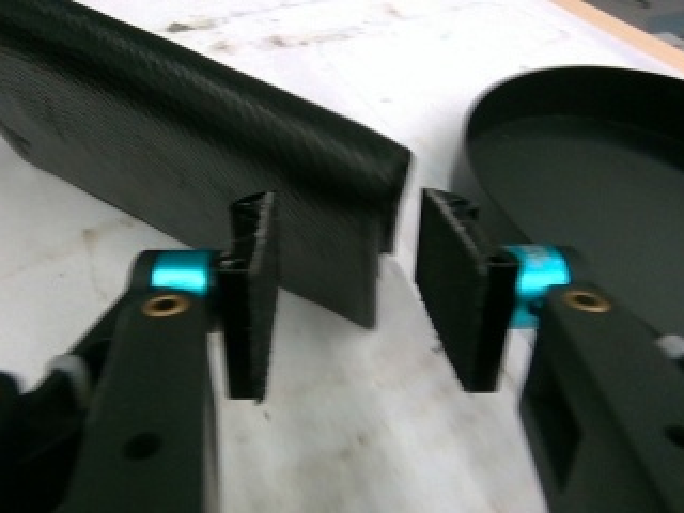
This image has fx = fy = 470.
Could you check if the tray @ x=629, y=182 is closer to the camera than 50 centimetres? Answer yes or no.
yes

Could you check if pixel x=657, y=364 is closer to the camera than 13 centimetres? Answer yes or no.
yes

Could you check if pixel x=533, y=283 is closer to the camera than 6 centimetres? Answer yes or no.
no

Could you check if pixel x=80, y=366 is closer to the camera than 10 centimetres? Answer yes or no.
yes

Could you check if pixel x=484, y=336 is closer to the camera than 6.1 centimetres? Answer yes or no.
no

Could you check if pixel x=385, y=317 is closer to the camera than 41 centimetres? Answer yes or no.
yes

